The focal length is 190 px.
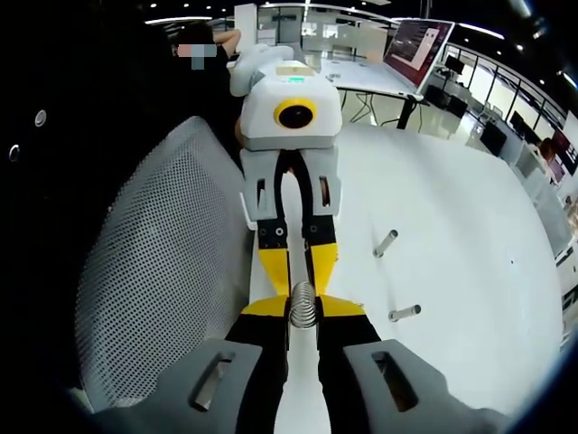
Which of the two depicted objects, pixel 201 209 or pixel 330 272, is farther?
pixel 201 209

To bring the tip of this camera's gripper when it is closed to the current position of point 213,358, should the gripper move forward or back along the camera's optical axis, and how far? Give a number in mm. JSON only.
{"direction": "back", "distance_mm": 79}

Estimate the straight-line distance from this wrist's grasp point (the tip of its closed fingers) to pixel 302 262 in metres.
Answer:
0.13

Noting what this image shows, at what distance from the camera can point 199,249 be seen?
0.20 meters

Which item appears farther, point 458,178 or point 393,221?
point 458,178

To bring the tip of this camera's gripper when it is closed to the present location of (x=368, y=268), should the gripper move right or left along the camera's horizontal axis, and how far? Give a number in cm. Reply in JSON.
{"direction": "right", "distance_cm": 9.8}

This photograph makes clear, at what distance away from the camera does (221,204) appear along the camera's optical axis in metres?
0.25

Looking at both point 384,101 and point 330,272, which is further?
point 384,101

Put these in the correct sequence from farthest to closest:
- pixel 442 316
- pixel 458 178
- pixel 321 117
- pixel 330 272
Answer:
pixel 458 178 → pixel 442 316 → pixel 330 272 → pixel 321 117

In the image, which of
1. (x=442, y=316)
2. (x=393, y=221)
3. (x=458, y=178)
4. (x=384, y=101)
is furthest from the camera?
(x=384, y=101)

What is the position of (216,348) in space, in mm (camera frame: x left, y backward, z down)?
(29, -51, 48)

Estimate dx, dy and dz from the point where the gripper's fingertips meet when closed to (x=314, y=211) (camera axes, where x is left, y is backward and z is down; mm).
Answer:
(-10, -22, -64)

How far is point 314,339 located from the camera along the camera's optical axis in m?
0.19

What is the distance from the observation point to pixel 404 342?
0.18 metres

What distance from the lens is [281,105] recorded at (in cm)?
10.2

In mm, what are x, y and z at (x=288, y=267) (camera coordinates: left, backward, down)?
(6, -139, 40)

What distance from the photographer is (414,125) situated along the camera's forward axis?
2119mm

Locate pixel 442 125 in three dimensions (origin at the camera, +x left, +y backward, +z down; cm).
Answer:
(-304.7, -277.8, -183.7)

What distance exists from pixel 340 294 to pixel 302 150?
0.18m

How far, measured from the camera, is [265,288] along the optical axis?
23.5cm

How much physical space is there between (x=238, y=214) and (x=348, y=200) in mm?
186

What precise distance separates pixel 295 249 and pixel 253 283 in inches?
3.05

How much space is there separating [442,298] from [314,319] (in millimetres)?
256

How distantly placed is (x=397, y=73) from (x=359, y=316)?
0.63 metres

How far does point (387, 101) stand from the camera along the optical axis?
95.76 inches

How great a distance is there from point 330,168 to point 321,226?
0.05 metres

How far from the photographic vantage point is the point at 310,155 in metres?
0.15
